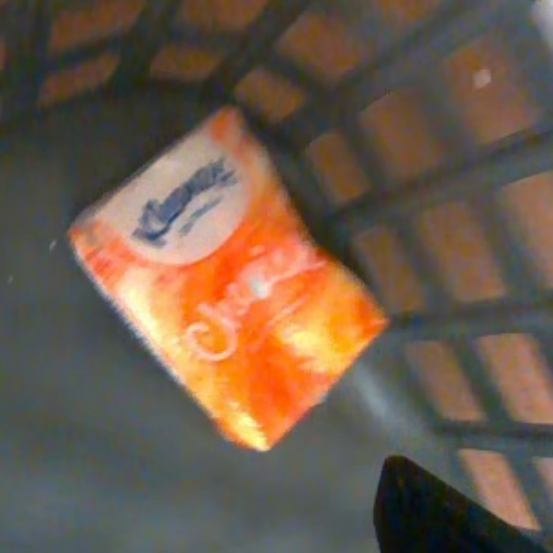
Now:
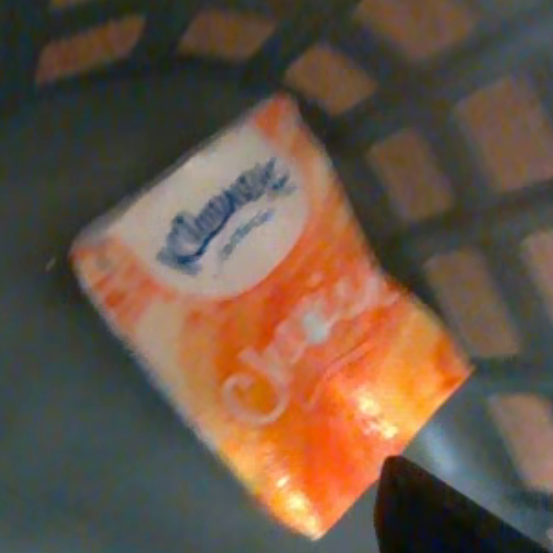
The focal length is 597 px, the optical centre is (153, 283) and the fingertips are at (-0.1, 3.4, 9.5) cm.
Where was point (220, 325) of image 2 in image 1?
[181, 285]
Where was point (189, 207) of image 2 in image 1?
[157, 197]
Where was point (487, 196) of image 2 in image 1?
[394, 182]
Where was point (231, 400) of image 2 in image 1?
[192, 342]
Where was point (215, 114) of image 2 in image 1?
[178, 124]
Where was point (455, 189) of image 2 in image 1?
[370, 177]
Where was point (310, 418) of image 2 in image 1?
[255, 357]
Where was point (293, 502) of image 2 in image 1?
[244, 421]
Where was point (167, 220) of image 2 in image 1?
[140, 207]
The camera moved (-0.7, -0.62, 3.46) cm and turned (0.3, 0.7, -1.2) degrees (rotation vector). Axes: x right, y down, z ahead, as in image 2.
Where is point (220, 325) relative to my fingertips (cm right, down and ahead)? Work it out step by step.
In image 1: (181, 285)
Lens distortion: small
Without the rotation = (181, 285) rotated by (-0.3, -0.7, 1.2) degrees = (174, 289)
Shift in x = 174 - 220 = -46 px
Pixels from centre = 174 - 153 = 21 px
Depth = (focal length × move right - pixels from centre × move ahead) / shift = (597 × (-0.7) - 21 × 3.46) / (-46) = (-417.9 - 72.66) / (-46) = -490.56 / (-46) = 10.7 cm
Right of the camera = (x - centre x) × depth / focal length = (220 - 153) × 10.7 / 597 = 1.2 cm
Down from the camera = (y - centre y) × depth / focal length = (325 - 283) × 10.7 / 597 = 0.8 cm
From the fingertips = (right, down, depth) - fingertips = (1.2, 0.8, 10.7) - (-0.1, 3.4, 9.5) = (1.3, -2.6, 1.2) cm
Between the fingers? no
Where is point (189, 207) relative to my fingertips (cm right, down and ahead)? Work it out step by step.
In image 1: (157, 197)
Lens distortion: small
Without the rotation = (157, 197) rotated by (-0.3, -0.7, 1.2) degrees = (151, 200)
Shift in x = 151 - 189 = -38 px
Pixels from centre = 151 - 153 = -2 px
Depth = (focal length × move right - pixels from centre × move ahead) / shift = (597 × (-0.7) - (-2) × 3.46) / (-38) = (-417.9 - (-6.92)) / (-38) = -410.98 / (-38) = 10.8 cm
Right of the camera = (x - centre x) × depth / focal length = (189 - 153) × 10.8 / 597 = 0.7 cm
Down from the camera = (y - centre y) × depth / focal length = (207 - 283) × 10.8 / 597 = -1.4 cm
From the fingertips = (right, down, depth) - fingertips = (0.7, -1.4, 10.8) - (-0.1, 3.4, 9.5) = (0.8, -4.8, 1.3) cm
Between the fingers? no
